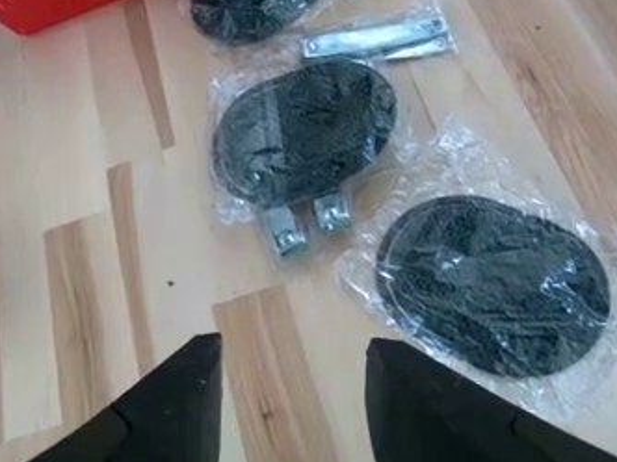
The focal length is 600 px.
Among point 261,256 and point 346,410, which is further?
point 261,256

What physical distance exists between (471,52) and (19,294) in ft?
0.91

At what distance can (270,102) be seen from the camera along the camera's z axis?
0.32 metres

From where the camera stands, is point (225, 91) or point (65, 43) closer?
point (225, 91)

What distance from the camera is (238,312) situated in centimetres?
29.3

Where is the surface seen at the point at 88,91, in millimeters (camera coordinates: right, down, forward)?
(-138, -87, 368)

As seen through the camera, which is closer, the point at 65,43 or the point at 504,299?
the point at 504,299

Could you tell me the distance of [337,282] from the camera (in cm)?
29.2

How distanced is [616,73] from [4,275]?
336 mm

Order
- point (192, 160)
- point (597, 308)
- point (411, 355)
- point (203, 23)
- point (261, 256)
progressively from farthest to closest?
point (203, 23), point (192, 160), point (261, 256), point (597, 308), point (411, 355)

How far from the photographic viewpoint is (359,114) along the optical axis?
30.3 cm

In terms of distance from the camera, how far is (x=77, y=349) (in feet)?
0.98

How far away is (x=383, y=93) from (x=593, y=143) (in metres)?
0.10

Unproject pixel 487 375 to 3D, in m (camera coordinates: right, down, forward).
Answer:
(0.075, 0.062, 0.265)

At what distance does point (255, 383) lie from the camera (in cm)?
27.8

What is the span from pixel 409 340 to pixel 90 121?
0.23 meters

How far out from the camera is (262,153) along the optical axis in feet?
1.01

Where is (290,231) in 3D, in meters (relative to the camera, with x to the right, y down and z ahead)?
(-0.009, 0.000, 0.296)

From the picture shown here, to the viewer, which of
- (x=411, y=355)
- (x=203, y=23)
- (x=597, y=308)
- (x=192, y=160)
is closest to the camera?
(x=411, y=355)

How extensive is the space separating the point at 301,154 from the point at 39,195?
161 millimetres

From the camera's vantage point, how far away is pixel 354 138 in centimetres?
29.7

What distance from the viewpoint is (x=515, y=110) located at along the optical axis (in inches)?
12.41

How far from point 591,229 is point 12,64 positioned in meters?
0.36
